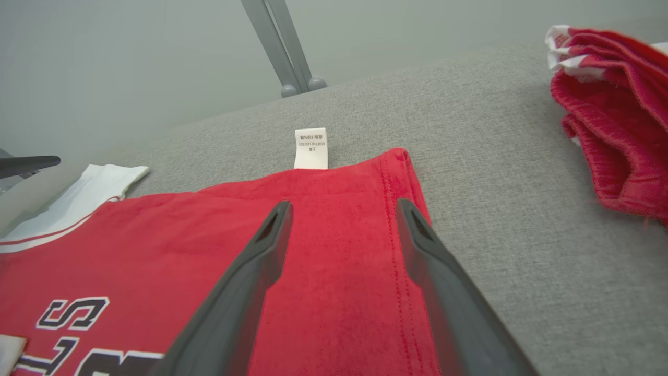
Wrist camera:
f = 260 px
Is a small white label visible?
Yes

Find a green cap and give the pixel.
Not in view

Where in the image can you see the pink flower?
No pink flower in this image

